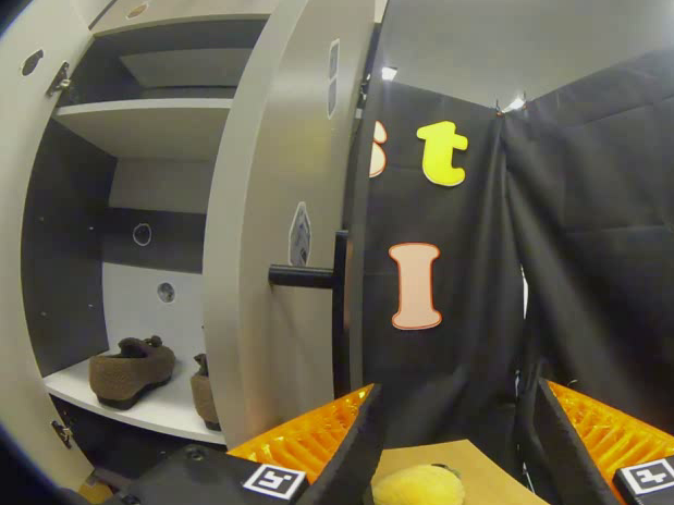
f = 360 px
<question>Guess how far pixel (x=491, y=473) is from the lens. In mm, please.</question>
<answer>Approximately 674mm.</answer>
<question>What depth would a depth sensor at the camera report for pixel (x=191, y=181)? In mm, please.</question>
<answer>About 622mm.</answer>
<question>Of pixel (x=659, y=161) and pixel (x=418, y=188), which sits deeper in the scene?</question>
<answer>It's pixel (x=418, y=188).</answer>
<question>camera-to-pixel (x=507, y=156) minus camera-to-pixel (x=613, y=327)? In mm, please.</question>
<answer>441mm farther.</answer>
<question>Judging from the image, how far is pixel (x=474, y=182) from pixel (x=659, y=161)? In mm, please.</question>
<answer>approx 659mm</answer>
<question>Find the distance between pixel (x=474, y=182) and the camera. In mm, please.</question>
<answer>1112mm.</answer>
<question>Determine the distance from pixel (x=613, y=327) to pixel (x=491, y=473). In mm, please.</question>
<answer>The distance is about 551mm.</answer>
